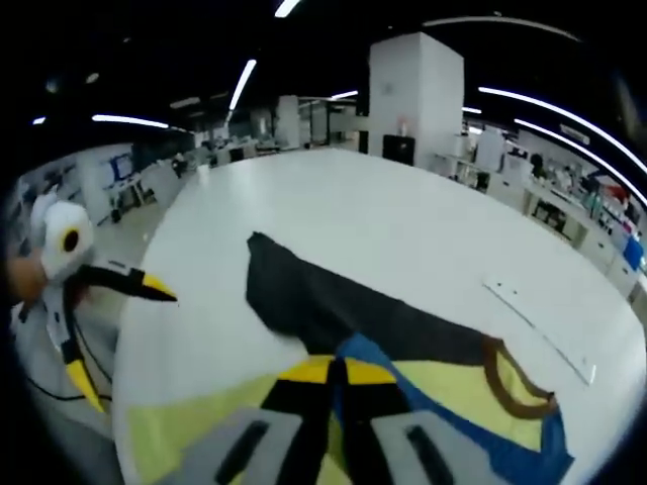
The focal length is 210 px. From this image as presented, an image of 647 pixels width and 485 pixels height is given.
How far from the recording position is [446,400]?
0.489 ft

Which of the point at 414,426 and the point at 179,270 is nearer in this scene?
the point at 414,426

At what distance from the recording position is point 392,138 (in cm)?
218.4

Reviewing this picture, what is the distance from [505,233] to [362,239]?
0.422 m

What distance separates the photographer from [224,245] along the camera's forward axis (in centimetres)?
38.2

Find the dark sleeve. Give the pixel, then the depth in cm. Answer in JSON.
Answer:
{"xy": [324, 298], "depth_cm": 26.1}

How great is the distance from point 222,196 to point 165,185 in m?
0.684

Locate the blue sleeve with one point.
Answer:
(445, 415)

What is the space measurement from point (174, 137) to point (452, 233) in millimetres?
6323

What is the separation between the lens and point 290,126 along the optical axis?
5.065m

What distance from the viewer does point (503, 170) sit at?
1.465 metres

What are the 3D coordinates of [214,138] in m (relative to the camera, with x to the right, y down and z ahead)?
(-3.094, -3.194, 4.297)

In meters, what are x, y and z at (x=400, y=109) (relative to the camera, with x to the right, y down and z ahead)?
(0.863, -1.906, 2.095)

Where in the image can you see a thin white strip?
(537, 323)

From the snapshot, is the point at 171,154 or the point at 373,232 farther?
the point at 171,154

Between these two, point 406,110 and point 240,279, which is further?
point 406,110

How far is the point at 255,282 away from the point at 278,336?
0.330 feet

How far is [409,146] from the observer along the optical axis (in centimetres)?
212.6

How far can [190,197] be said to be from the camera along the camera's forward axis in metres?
0.682

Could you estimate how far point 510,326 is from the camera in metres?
0.211
